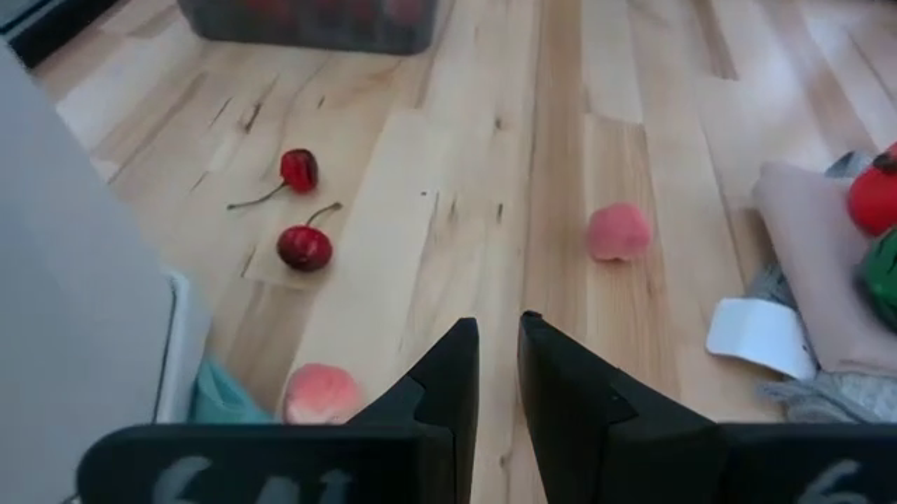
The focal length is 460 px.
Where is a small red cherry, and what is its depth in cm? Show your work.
Pixel: (303, 242)
Endpoints: (305, 223), (329, 262)
Apparent size = sqrt((329 - 305)^2 + (262 - 223)^2) = 46 px
True size ≈ 2.2 cm
Depth = focal length * true size / apparent size = 460 * 2.2 / 46 = 22.0 cm
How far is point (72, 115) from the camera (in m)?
0.269
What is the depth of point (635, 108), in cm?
33.2
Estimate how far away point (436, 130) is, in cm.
29.5
